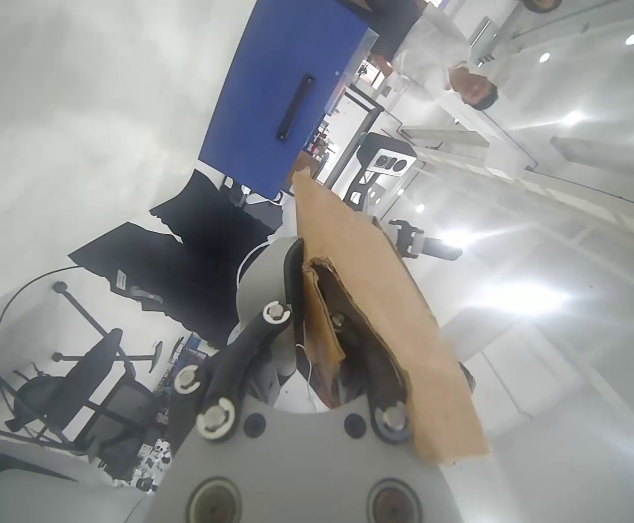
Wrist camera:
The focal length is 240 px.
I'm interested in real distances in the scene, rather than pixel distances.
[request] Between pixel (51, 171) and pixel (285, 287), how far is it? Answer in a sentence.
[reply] The 3D distance between pixel (285, 287) and pixel (51, 171) comes to 217 mm.
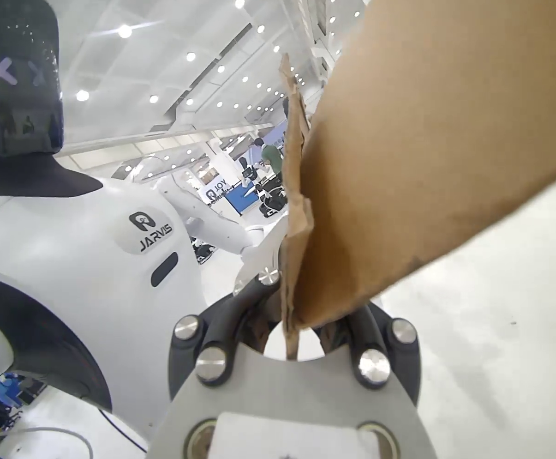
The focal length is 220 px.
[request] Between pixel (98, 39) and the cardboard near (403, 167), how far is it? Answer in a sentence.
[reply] The 3D distance between the cardboard near (403, 167) and pixel (98, 39) comes to 4395 mm.
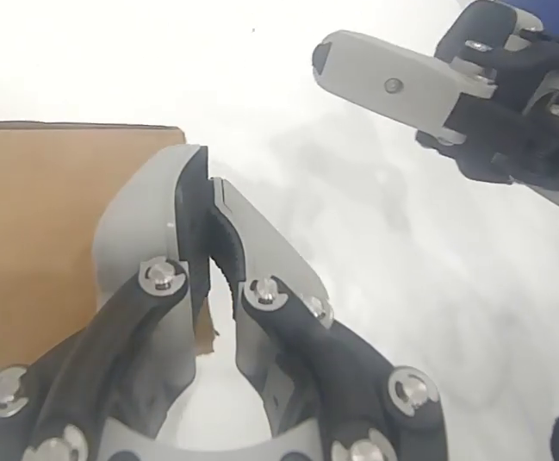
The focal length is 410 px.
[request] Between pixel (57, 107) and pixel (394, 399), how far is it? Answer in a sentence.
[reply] The 3D distance between pixel (394, 399) and pixel (57, 107) comes to 220 mm.
